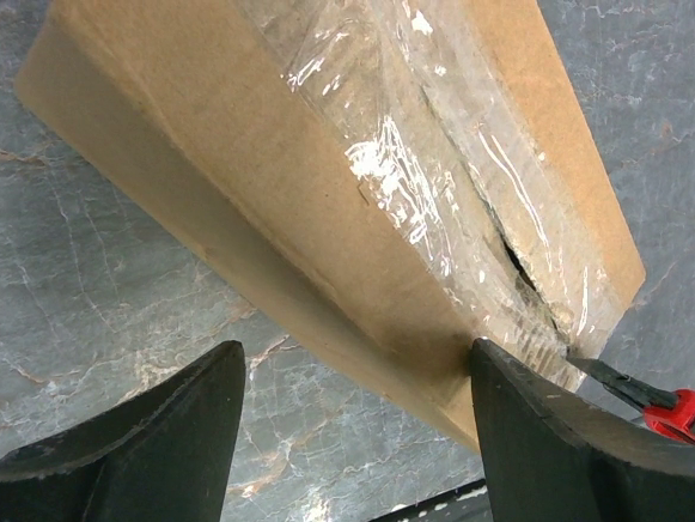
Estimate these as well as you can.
**Should the gripper move right or left so that it ends up closer to the box at (241, 144)?**
Left

**To bring the box at (241, 144) to the dark slit at (517, 262), should the robot move it toward the left or the right side of the image?**
Right

**Tell me whether the box at (241, 144) has to head closer to the camera or farther from the camera to reach the dark slit at (517, 262).**
Farther

**The dark slit at (517, 262) stays where it is. Does the box at (241, 144) need to move up or down in the image to get there?**
Down

